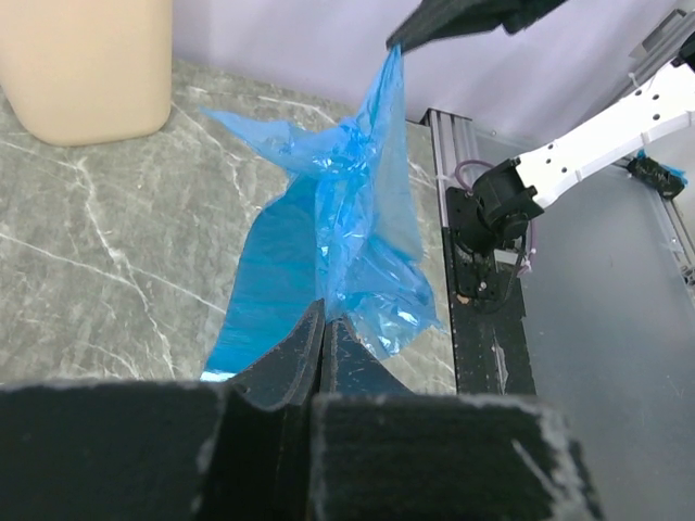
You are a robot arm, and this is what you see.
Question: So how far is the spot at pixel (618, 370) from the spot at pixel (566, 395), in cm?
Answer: approximately 11.8 centimeters

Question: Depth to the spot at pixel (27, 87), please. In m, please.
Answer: approximately 0.454 meters

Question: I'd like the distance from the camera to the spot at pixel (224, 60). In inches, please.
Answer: approximately 28.3 inches

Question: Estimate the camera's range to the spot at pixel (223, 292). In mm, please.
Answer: approximately 510 millimeters

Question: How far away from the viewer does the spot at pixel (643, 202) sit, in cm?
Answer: approximately 87.2 centimeters

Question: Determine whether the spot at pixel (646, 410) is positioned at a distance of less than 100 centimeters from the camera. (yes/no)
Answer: yes

